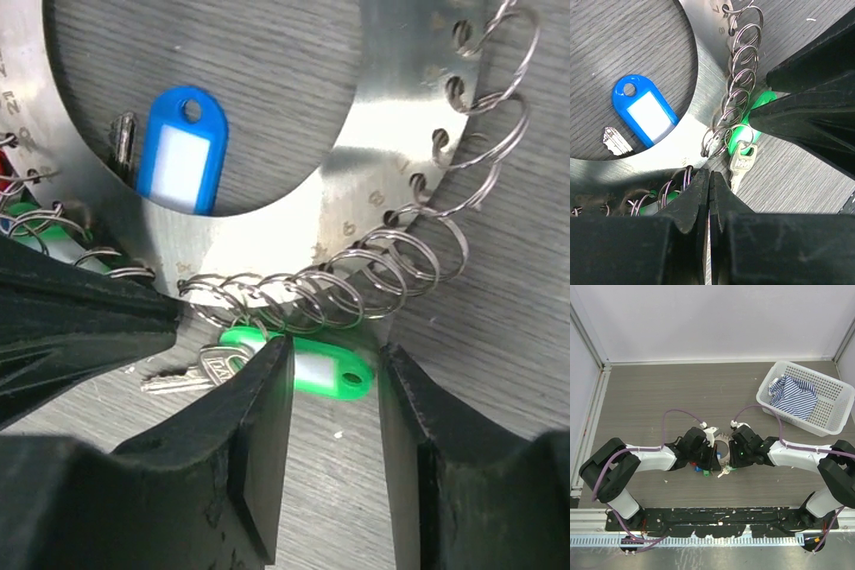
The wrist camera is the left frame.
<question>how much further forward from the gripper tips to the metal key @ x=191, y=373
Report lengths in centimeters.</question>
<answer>0.7</answer>
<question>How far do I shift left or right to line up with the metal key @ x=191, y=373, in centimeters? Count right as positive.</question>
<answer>-4.8</answer>
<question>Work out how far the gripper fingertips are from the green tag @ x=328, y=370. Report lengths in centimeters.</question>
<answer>1.0</answer>
